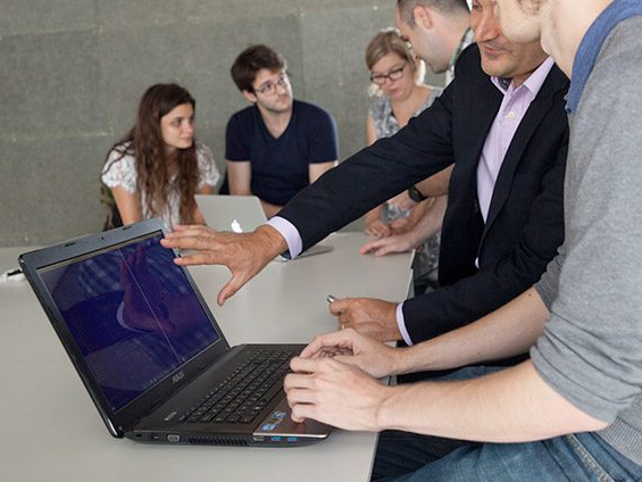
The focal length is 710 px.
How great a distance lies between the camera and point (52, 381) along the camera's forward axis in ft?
4.69

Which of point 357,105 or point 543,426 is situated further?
point 357,105

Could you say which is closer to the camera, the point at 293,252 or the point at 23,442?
the point at 23,442

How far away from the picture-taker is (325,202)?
1.72 metres

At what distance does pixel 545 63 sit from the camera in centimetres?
158

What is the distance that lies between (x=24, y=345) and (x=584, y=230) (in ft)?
4.68

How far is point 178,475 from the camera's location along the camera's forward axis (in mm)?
974

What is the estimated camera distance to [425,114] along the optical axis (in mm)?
1851

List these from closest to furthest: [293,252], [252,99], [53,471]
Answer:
[53,471] < [293,252] < [252,99]

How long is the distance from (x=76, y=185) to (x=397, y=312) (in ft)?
13.2

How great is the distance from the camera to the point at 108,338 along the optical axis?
1136 mm

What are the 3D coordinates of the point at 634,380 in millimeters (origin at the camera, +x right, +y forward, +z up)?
(338, 769, -150)

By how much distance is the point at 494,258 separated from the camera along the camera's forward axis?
1640 millimetres

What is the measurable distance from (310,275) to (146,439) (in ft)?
4.03

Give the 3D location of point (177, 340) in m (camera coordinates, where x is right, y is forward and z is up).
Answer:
(-0.26, 1.29, -0.18)

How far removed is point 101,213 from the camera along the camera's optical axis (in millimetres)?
5070

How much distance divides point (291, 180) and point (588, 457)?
3.28 m

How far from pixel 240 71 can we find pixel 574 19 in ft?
10.5

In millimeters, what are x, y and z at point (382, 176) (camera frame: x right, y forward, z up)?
(155, 1807, 163)

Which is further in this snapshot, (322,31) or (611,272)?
(322,31)

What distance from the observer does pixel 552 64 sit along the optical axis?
5.14 ft

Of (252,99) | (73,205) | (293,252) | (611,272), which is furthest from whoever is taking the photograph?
(73,205)

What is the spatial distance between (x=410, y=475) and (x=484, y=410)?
0.34 meters
